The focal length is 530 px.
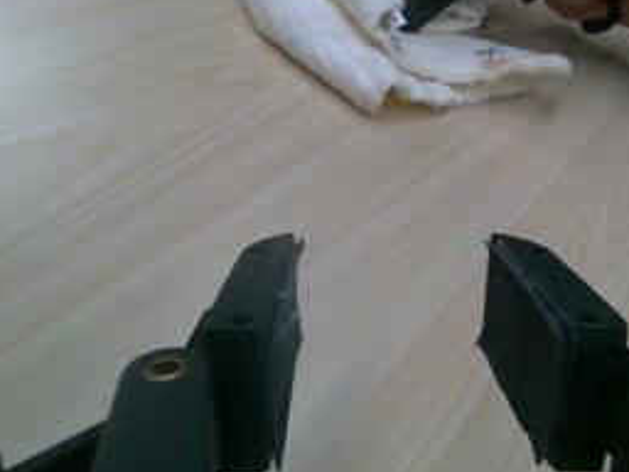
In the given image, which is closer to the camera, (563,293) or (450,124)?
(563,293)

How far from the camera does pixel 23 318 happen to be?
157 mm

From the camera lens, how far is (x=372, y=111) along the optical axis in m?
0.25

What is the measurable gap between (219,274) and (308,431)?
0.195ft

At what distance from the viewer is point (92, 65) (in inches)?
9.17

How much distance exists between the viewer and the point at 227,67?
0.827ft

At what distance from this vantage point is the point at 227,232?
192 mm

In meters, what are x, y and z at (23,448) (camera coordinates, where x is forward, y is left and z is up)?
(0.136, 0.073, -0.054)

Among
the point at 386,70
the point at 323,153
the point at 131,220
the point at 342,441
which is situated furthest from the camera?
the point at 386,70

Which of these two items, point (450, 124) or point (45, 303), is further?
point (450, 124)

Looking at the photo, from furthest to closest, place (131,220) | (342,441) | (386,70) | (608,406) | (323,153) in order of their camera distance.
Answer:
(386,70) → (323,153) → (131,220) → (342,441) → (608,406)

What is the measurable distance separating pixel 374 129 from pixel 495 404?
0.436 ft

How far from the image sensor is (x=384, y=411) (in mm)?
161

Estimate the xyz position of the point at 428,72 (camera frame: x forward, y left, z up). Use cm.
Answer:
(27.4, -5.9, 8.5)

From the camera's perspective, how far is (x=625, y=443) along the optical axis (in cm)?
6.8

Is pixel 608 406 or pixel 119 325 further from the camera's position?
pixel 119 325

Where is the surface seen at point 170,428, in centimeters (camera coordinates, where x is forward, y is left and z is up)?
(6.0, 1.6, -2.2)

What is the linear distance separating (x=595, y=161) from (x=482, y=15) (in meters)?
0.12

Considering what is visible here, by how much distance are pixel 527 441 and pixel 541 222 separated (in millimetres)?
102

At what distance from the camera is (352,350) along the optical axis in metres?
0.17

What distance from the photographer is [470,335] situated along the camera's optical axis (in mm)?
185

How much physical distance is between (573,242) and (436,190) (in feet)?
0.21
